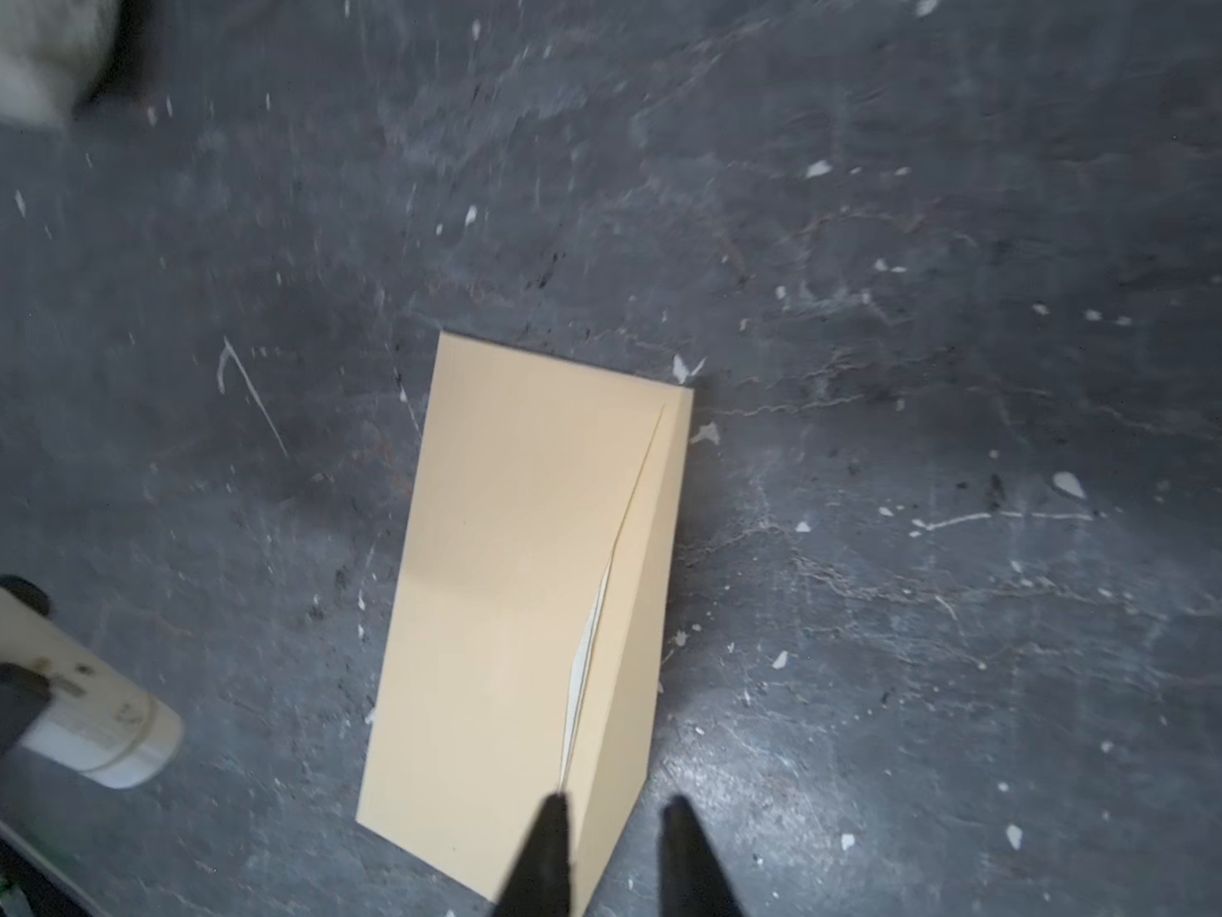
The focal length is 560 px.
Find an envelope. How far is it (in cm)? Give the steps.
Position in the image: (515, 705)
Opposite edges: (483, 896), (576, 364)
Size in pixels = √((576 − 483)² + (896 − 364)²) = 540 px
Physical size ≈ 22.0 cm
Distance = focal length × physical size / size in pixels = 560 × 22.0 / 540 = 22.8 cm
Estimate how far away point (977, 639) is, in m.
0.179
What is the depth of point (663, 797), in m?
0.218
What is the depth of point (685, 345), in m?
0.207
